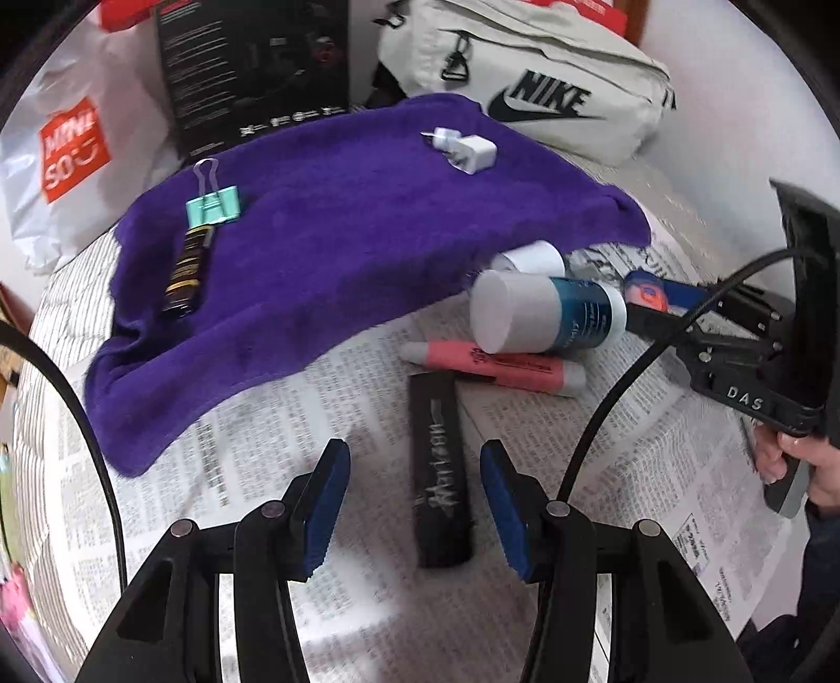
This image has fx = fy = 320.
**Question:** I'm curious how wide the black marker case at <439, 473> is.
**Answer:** approximately 2.1 cm

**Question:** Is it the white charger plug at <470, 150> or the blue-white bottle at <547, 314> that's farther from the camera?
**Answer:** the white charger plug

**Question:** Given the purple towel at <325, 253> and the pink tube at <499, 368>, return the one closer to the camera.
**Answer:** the pink tube

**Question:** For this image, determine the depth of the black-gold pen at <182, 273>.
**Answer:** approximately 15.4 cm

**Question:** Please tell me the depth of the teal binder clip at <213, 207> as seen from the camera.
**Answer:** approximately 18.1 cm

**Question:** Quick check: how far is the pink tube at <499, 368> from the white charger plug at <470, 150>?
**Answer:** approximately 18.7 cm

